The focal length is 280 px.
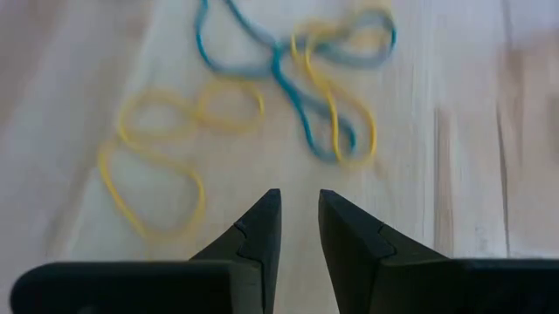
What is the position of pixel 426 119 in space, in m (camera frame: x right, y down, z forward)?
(0.090, -0.022, 0.172)

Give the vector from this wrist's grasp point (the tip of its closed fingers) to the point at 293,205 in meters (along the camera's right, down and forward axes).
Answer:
(-0.003, 0.007, 0.038)

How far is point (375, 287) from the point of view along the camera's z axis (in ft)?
0.206

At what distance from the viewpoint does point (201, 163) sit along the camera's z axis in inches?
5.74

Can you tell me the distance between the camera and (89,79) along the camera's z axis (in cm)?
14.9

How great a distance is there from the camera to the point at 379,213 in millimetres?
152

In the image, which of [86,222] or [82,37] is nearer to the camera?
[86,222]

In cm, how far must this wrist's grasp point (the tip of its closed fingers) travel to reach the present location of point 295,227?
3.9

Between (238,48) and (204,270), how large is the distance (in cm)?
15.4

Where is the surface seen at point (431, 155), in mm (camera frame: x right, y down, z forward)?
(89, 0, 166)

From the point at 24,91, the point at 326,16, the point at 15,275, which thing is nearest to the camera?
the point at 15,275

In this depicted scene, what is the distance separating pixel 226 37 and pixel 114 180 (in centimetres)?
10.0

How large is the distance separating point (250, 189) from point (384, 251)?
91 mm

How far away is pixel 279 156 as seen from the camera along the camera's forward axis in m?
0.153

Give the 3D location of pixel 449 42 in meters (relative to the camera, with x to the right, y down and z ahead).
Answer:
(0.116, -0.077, 0.191)

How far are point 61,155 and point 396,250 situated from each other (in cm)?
15.2

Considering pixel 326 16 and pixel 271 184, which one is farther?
pixel 326 16

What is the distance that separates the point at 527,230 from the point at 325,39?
0.163 m

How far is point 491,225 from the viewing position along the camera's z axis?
0.160m

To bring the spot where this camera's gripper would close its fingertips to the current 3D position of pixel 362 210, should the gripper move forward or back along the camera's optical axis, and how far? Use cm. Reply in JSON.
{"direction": "back", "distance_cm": 2.2}

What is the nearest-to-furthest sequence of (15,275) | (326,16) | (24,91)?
(15,275)
(24,91)
(326,16)

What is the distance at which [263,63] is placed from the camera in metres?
0.166

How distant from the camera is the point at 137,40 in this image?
159 millimetres

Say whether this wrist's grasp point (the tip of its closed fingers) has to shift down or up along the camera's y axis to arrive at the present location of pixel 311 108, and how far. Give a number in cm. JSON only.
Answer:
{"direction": "up", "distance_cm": 4.5}

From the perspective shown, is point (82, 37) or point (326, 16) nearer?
point (82, 37)

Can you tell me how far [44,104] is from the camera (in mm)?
142

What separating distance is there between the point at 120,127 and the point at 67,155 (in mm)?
27
